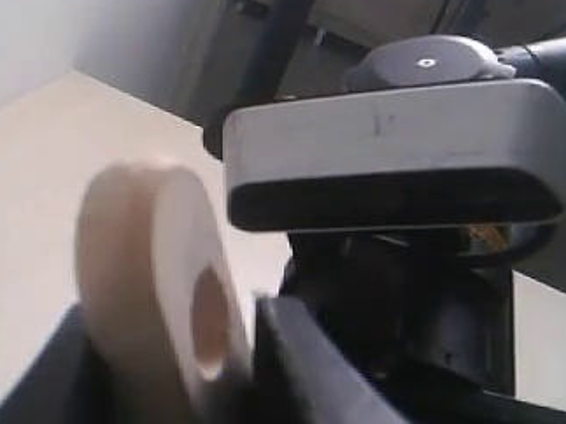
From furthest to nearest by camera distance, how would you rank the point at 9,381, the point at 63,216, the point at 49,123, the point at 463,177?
the point at 49,123
the point at 63,216
the point at 9,381
the point at 463,177

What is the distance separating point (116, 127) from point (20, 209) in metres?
0.227

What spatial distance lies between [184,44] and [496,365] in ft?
3.943

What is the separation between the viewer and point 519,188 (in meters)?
0.217

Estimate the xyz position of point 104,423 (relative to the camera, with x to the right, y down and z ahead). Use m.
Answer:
(-0.018, 0.021, 0.088)

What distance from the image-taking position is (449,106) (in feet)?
0.742

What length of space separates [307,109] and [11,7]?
0.570m

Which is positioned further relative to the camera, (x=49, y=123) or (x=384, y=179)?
(x=49, y=123)

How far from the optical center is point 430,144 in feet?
0.724

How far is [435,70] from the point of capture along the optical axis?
253 mm

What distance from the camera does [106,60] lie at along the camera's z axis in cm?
104.6

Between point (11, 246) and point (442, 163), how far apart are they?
48.6 cm

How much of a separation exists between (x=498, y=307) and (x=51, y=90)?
734 millimetres

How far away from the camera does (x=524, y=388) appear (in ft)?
2.514

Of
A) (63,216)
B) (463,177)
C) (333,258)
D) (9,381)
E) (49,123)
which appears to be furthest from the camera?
(49,123)

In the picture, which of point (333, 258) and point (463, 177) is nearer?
point (463, 177)

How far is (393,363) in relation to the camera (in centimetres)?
23.3

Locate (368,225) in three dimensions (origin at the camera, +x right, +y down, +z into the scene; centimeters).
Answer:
(2.2, 0.3, 22.9)

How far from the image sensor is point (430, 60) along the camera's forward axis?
259 mm

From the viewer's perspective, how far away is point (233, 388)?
3.63 inches

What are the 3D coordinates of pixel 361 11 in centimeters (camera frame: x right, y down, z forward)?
(22.5, -57.3, 247.3)

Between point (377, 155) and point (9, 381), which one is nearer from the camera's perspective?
point (377, 155)
